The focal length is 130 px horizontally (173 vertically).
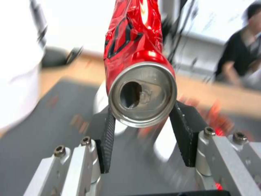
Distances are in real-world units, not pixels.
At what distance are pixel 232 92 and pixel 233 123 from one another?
105 mm

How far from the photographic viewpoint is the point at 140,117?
0.121 m

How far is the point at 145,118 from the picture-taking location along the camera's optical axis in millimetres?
122

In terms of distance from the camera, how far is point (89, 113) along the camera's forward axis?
0.832 ft

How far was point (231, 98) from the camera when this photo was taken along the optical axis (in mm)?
315

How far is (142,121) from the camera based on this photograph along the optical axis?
0.122 m

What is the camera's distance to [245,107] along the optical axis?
0.298m

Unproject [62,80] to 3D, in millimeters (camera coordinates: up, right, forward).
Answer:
(33, -158, 307)

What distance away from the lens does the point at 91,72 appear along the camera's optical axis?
1.144 ft

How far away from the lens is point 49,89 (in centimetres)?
27.9

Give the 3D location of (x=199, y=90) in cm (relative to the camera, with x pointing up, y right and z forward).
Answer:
(1.6, 16.6, 31.6)

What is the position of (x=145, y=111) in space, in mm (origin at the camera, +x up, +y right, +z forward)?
(-9, 14, 120)

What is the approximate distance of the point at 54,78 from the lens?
1.020 feet
